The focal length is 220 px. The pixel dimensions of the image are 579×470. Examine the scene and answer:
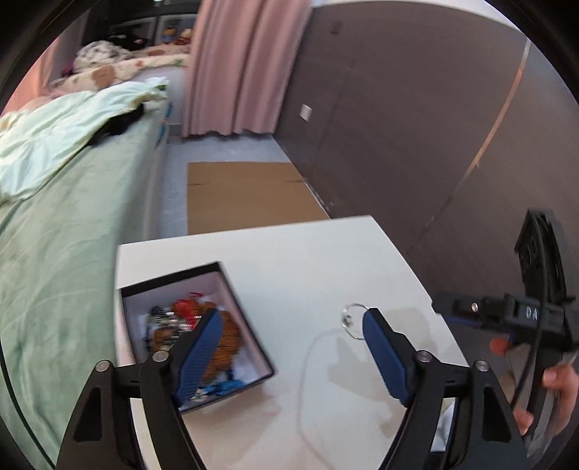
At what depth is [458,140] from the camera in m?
0.47

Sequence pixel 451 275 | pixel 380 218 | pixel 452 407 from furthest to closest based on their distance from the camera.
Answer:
pixel 380 218, pixel 451 275, pixel 452 407

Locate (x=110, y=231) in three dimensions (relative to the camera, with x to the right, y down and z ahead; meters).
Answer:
(-0.271, -0.031, 0.253)

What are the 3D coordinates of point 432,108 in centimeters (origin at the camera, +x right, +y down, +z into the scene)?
(47.0, -47.4, 51.1)

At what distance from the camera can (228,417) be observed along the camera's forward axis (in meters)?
0.16

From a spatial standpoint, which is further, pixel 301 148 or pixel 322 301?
pixel 301 148

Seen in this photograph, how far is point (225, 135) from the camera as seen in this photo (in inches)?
55.67

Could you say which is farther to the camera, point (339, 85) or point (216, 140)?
point (216, 140)

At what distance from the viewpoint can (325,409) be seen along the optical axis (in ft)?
0.61

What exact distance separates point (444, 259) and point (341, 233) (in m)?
0.47

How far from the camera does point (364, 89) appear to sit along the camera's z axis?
74.7cm

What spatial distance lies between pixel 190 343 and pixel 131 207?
0.39 m

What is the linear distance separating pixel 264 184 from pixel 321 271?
979mm

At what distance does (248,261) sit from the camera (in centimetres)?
28.5

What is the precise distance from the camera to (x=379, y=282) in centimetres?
32.0

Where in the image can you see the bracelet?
[353,322]

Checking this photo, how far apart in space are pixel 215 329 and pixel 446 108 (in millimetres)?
810

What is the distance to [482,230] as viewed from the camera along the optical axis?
46.0cm
